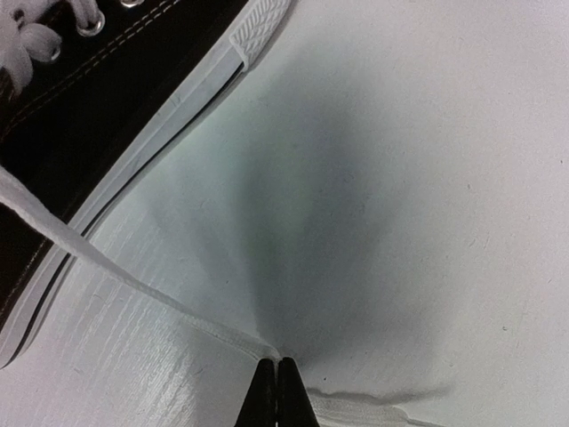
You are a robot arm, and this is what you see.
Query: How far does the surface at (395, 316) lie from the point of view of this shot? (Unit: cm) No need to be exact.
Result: 10
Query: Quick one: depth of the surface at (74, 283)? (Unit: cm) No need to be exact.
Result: 10
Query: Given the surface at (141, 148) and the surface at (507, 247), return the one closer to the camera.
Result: surface at (141, 148)
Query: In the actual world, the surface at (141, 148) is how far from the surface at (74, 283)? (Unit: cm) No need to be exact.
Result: 6
